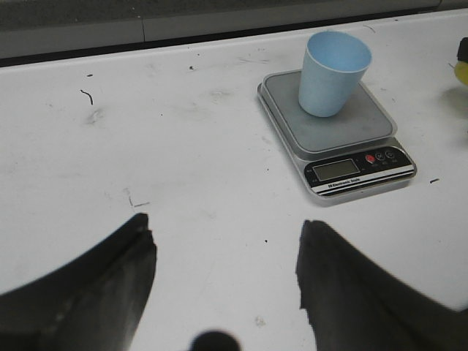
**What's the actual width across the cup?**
6.4 cm

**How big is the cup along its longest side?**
10.0 cm

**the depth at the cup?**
44.5 cm

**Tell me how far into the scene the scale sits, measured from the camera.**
44.3 cm

